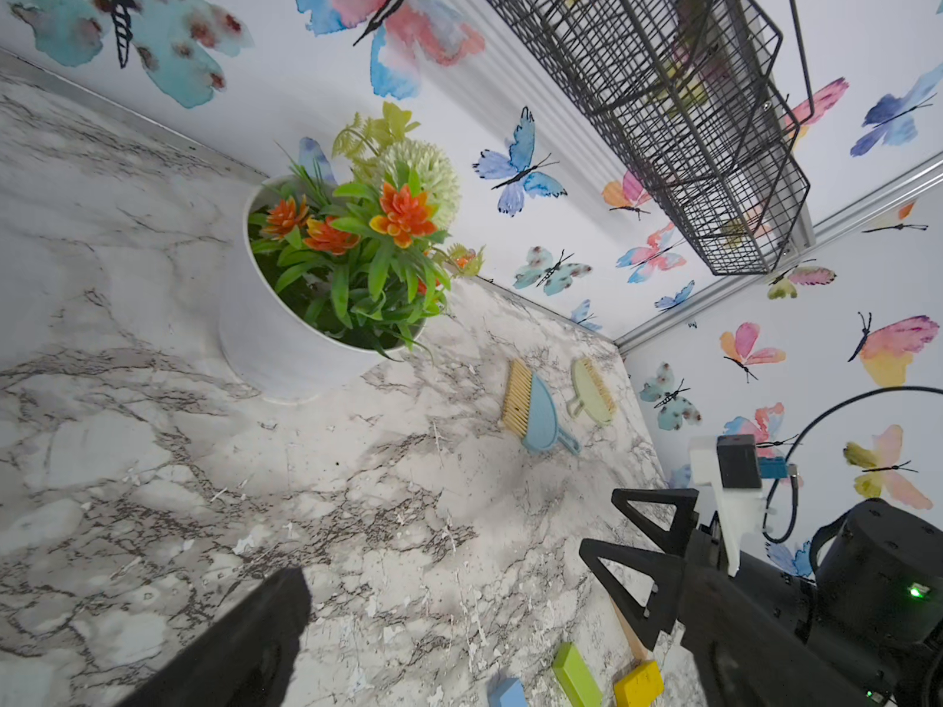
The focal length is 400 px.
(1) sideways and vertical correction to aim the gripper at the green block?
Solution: right: 0.084 metres and down: 0.357 metres
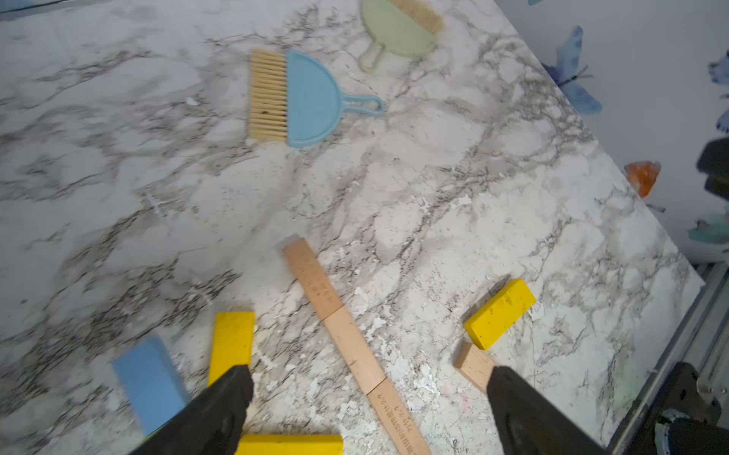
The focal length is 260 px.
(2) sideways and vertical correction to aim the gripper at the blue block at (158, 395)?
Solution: left: 0.162 metres and down: 0.106 metres
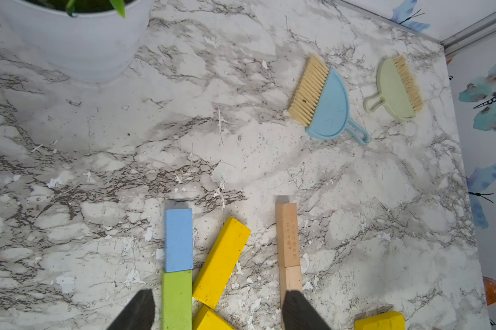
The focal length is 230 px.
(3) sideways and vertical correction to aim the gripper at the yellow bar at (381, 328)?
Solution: right: 0.241 metres and down: 0.250 metres
